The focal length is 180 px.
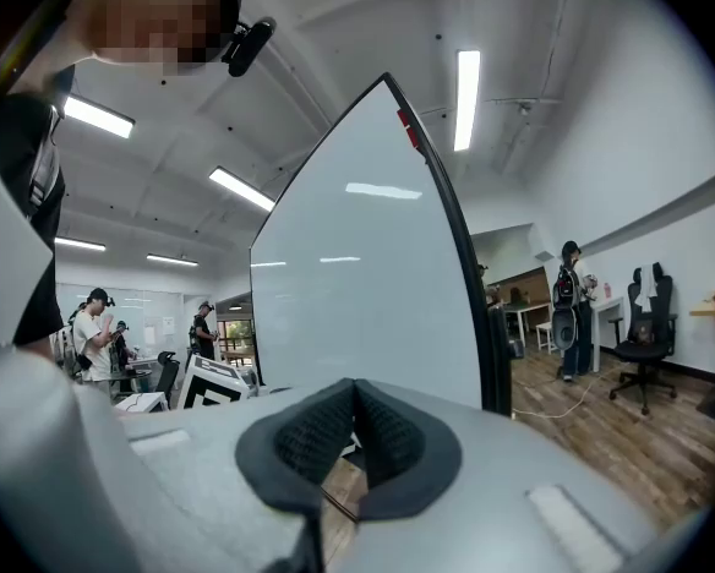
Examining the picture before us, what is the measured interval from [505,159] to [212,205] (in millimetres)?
5576

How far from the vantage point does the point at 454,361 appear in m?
0.24

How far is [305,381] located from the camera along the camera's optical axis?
1.925 ft

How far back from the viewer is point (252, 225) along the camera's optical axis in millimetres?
3911

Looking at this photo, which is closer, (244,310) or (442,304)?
(442,304)

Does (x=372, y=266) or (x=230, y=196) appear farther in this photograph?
(x=230, y=196)

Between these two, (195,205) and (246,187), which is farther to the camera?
(195,205)

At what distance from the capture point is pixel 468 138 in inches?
66.37

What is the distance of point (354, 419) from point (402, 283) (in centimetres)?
24.5

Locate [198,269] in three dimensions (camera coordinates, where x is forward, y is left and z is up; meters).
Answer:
(4.042, 4.257, 0.447)

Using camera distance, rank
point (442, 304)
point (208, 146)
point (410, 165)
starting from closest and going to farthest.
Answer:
1. point (442, 304)
2. point (410, 165)
3. point (208, 146)

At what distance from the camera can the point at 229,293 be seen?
396.3 cm

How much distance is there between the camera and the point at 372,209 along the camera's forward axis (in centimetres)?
35.9

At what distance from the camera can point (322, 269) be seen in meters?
0.49

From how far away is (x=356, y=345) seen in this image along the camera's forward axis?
397 millimetres

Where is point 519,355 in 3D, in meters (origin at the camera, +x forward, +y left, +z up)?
(0.178, -0.201, -0.086)

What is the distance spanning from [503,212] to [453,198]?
3.79 meters

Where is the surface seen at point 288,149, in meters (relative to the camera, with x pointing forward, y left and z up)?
(2.335, 1.046, 2.082)

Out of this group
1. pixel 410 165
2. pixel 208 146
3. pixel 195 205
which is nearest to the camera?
pixel 410 165

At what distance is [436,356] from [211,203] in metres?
4.36

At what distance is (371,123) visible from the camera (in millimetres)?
352

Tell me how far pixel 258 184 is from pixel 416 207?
11.832 feet

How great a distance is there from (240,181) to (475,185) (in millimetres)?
3959
